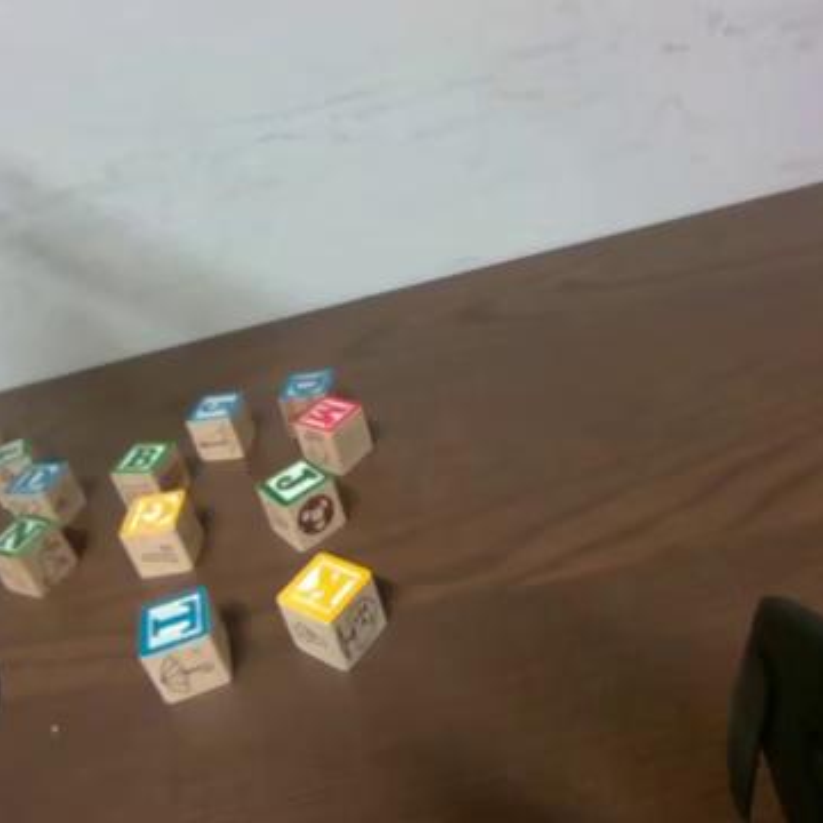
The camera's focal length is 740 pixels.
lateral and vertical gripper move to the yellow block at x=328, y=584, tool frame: left by 1.2 cm, down by 11.9 cm
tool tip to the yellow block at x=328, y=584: 21.0 cm
